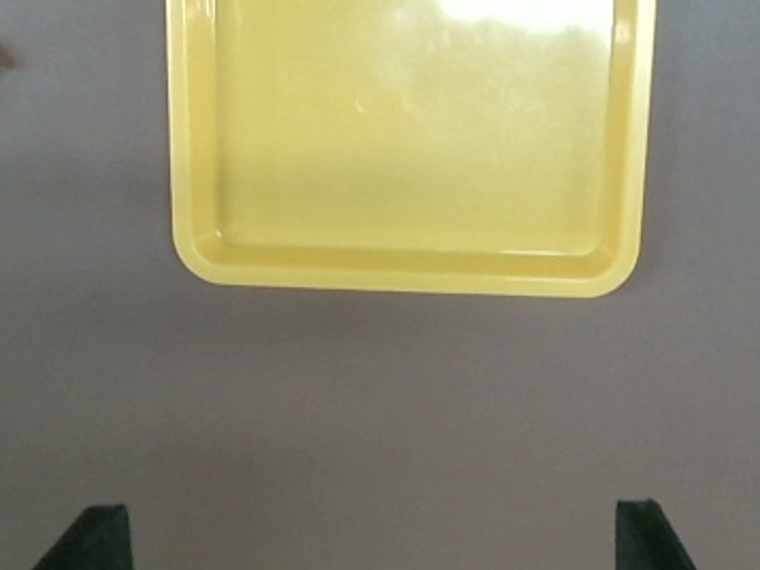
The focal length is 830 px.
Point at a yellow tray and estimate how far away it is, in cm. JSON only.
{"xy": [411, 86], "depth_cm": 59.5}
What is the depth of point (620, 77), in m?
0.572
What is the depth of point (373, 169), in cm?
60.8
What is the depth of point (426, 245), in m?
0.615
